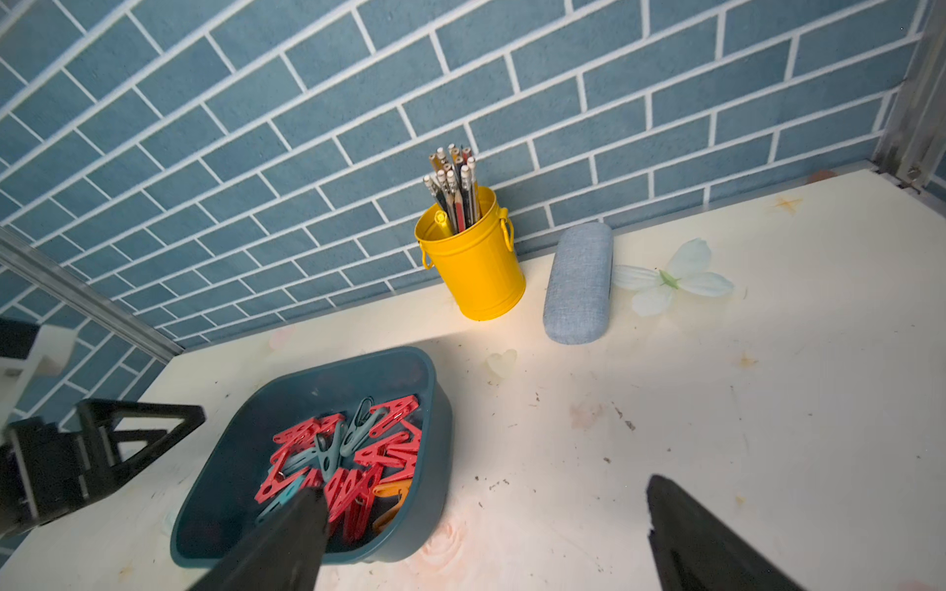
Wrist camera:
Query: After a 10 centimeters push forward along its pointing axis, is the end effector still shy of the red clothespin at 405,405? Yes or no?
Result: Yes
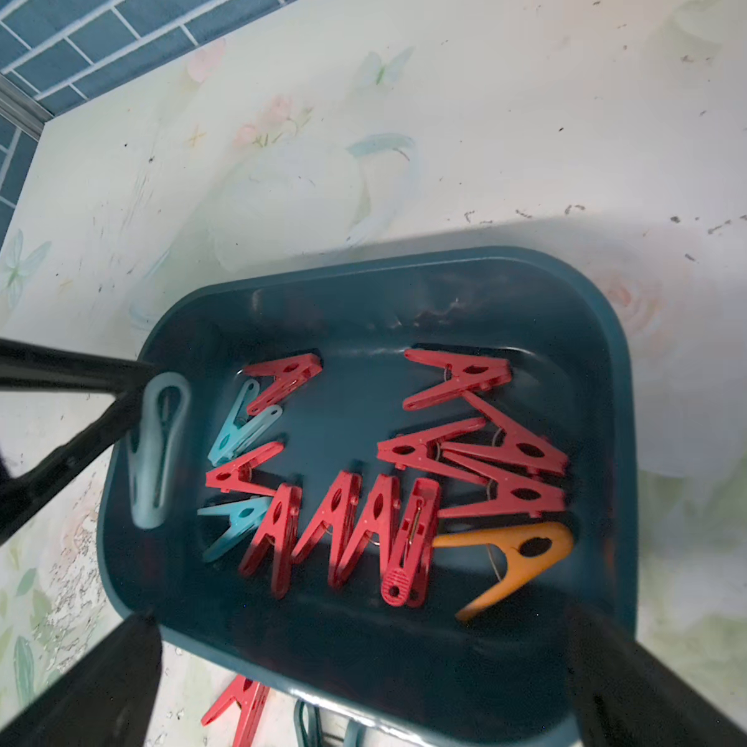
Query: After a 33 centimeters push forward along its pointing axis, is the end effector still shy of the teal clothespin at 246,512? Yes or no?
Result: No
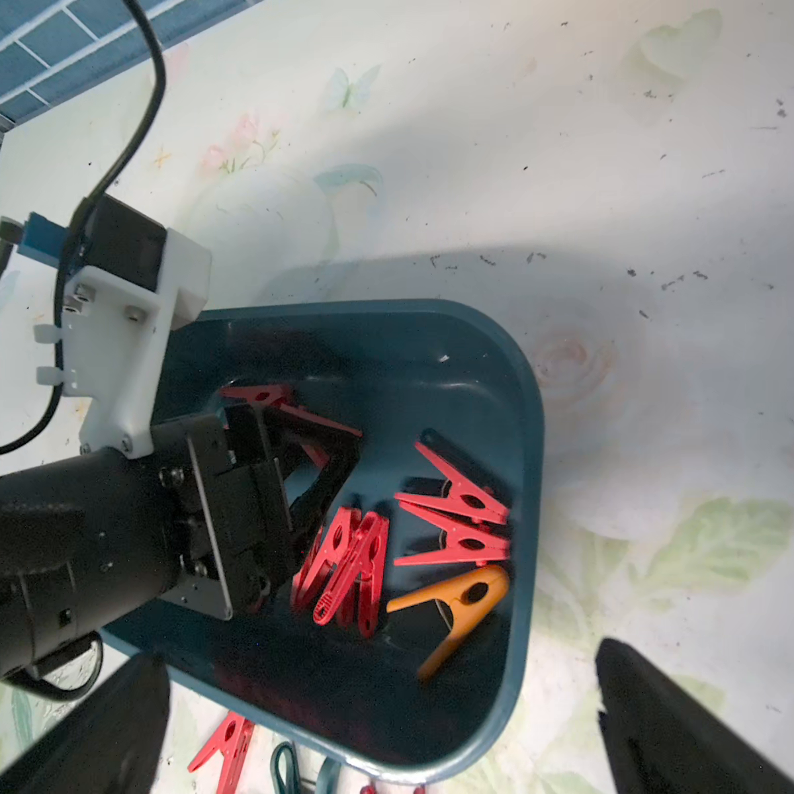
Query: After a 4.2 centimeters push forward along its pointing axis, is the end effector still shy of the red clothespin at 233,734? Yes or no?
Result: Yes
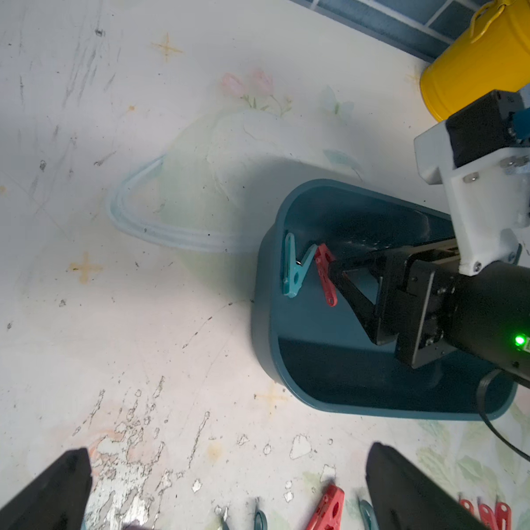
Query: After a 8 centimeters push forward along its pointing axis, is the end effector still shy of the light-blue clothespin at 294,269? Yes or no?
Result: Yes
